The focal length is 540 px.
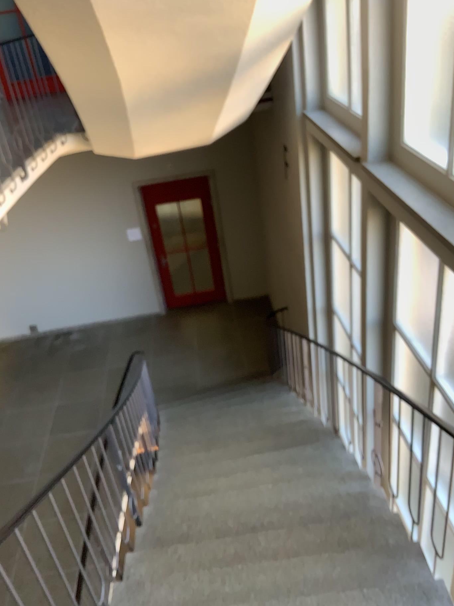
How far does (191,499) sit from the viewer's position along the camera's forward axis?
385 centimetres

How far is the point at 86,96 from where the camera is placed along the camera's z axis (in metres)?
3.63

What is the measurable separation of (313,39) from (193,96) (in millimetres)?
1341

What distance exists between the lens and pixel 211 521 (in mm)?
3455

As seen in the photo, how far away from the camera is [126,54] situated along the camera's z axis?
2.92 meters

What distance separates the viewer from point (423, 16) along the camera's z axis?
108 inches

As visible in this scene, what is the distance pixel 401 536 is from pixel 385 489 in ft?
2.23

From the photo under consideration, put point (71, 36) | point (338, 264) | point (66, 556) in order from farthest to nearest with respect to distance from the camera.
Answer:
point (338, 264), point (71, 36), point (66, 556)

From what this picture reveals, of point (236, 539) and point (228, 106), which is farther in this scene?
point (228, 106)

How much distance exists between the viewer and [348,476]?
3908mm

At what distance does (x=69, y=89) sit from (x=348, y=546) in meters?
3.29

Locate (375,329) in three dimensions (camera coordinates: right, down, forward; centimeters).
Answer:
(110, 19, 397)

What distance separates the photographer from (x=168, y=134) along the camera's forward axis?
4.71 metres

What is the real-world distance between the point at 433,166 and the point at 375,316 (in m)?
1.44

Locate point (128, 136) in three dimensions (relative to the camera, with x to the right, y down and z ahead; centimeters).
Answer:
(-84, -142, 457)

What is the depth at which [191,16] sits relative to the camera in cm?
263

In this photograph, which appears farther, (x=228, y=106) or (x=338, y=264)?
(x=338, y=264)

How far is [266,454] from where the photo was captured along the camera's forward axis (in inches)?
179

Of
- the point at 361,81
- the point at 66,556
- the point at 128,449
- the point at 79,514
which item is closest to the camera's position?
the point at 66,556

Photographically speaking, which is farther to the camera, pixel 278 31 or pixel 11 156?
pixel 11 156

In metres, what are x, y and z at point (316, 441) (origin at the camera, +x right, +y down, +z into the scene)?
(0.79, 1.22, 4.76)

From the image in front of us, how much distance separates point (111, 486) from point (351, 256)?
104 inches

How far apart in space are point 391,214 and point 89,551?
2.47 meters
